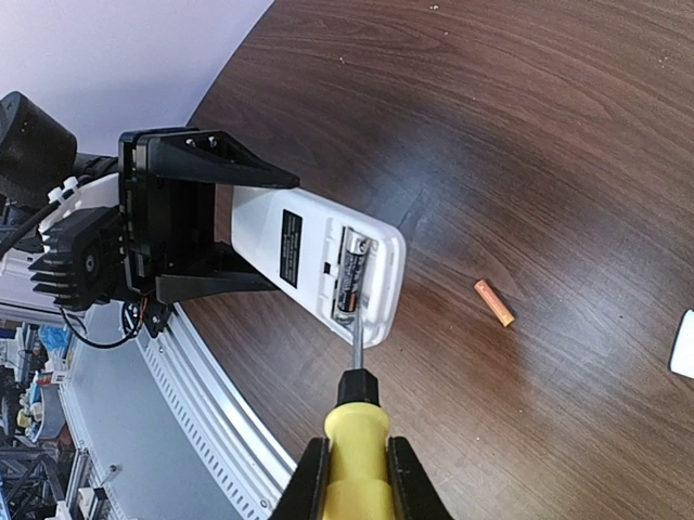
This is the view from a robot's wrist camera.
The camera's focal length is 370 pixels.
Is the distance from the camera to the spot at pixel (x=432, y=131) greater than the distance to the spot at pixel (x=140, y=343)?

No

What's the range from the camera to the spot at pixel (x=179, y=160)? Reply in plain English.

The spot at pixel (x=179, y=160) is at a depth of 17.1 cm.

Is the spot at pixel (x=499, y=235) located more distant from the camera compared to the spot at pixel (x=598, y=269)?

Yes

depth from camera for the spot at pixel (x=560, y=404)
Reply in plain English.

Measured from the camera, the spot at pixel (x=560, y=404) is 24.2 cm away.

